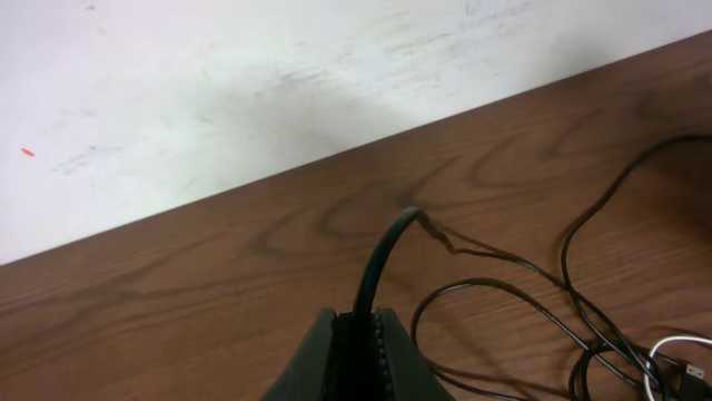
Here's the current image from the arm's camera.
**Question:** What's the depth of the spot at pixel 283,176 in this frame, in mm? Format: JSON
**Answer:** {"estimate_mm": 510}

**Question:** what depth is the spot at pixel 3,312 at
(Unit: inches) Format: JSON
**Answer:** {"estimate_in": 18.9}

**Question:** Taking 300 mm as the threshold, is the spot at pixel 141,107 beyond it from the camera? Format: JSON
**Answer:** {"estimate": true}

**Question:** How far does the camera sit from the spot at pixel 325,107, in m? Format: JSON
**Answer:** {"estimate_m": 0.435}

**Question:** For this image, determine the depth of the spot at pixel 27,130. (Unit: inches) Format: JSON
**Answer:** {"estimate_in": 13.9}

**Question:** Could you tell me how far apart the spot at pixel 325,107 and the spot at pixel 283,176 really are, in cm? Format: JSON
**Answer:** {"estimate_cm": 12.7}

